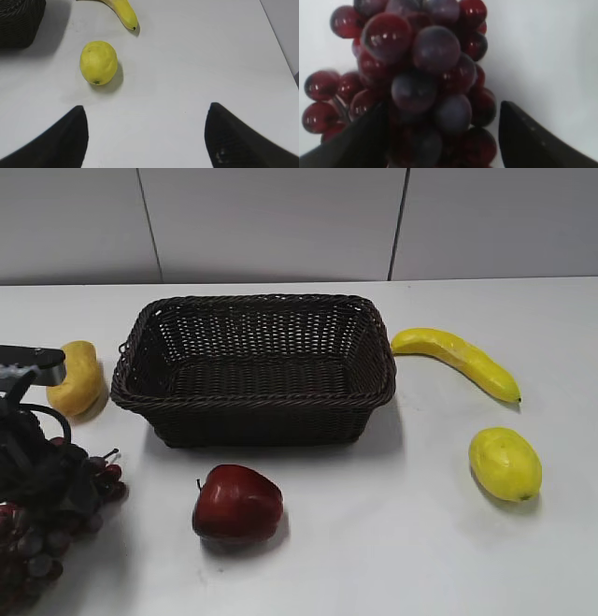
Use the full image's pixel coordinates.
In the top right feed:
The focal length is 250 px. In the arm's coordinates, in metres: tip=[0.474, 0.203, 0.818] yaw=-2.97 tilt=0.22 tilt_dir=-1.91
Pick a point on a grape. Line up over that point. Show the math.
Grape: pixel (423, 71)
Going straight down, the gripper lands at: (443, 125)
Error right in the image ≈ -0.011 m
Error up in the image ≈ 0.032 m
Image right, in the arm's axes = (cos(yaw), sin(yaw)) = (cos(-2.97), sin(-2.97)) = (-0.985, -0.171)
Image up, in the arm's axes = (-sin(yaw), cos(yaw)) = (0.171, -0.985)
Move = error right × image right + error up × image up = -0.011 × (-0.985, -0.171) + 0.032 × (0.171, -0.985) = (0.016, -0.030) m
Target = tip + move = (0.474, 0.203) + (0.016, -0.030) = (0.490, 0.173) m
Distance to move = √(0.016² + (-0.030)²) = 0.034 m
Lined up already (within 0.02 m)? 0.034 ≥ 0.02, so no
